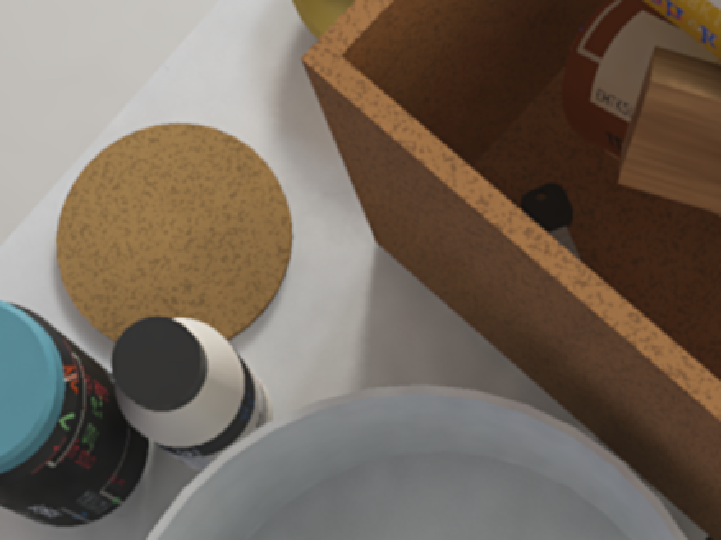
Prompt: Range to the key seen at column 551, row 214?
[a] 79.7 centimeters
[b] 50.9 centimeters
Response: a

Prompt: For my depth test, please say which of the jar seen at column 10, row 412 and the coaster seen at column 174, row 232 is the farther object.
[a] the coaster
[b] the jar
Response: a

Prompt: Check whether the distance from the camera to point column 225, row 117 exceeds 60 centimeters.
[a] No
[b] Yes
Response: b

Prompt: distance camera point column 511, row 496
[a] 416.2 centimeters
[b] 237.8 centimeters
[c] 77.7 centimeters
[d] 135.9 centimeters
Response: c

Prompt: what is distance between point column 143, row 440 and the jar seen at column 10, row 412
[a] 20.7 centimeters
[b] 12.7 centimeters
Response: b

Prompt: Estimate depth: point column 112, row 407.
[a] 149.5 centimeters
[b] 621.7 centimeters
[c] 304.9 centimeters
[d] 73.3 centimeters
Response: d

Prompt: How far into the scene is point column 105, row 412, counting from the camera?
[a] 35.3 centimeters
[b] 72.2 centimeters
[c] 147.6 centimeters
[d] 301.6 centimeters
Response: b

